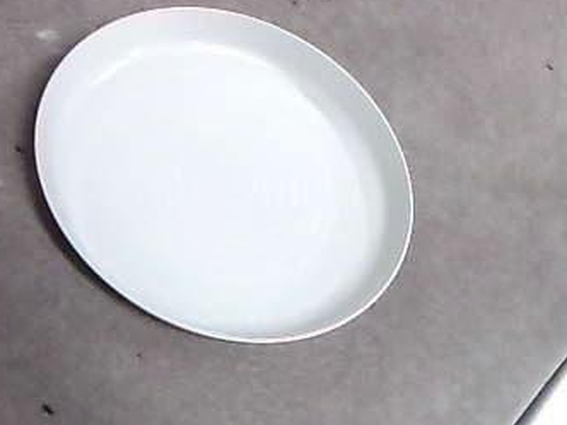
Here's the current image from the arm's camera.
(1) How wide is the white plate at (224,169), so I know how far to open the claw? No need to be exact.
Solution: Best guess: 7 inches.
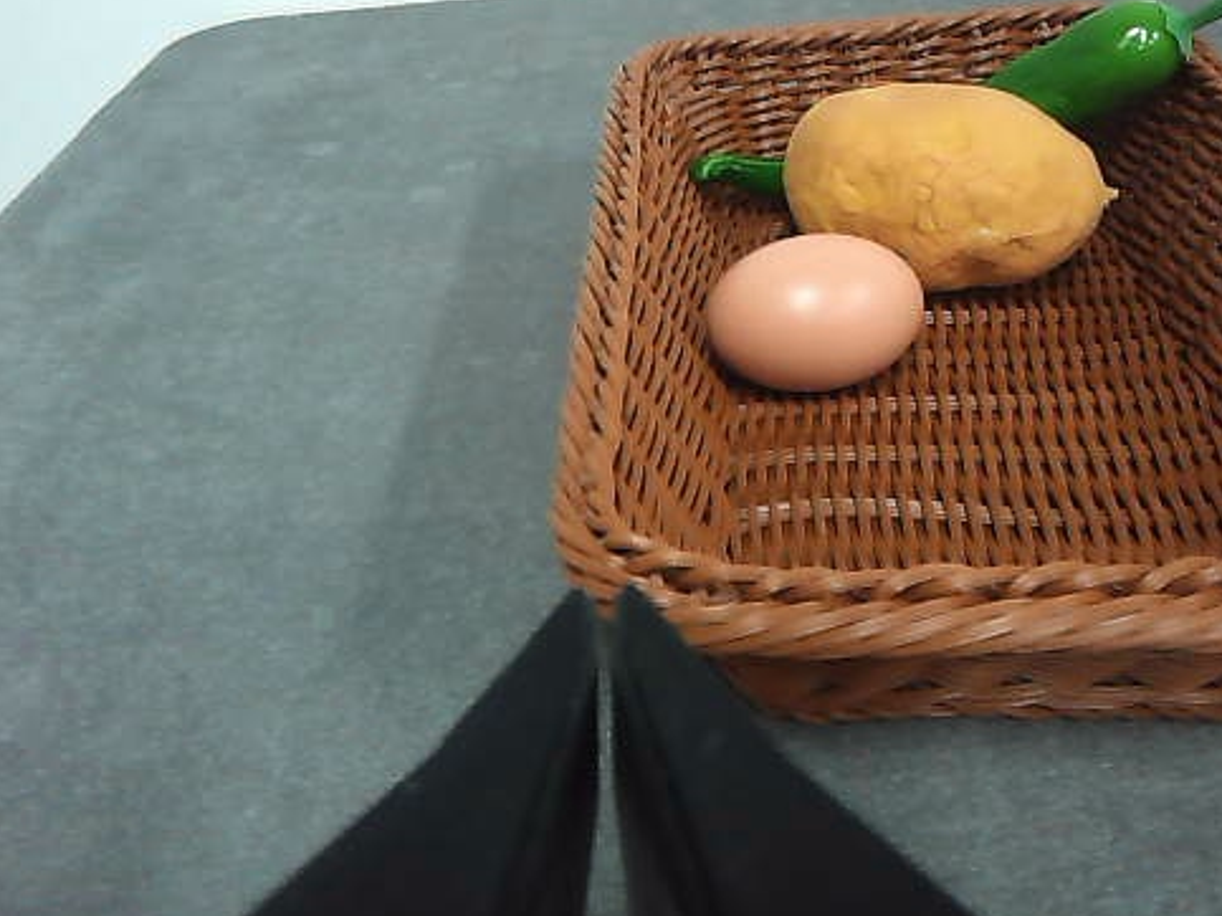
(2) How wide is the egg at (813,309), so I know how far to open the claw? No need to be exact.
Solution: Best guess: 2 inches.
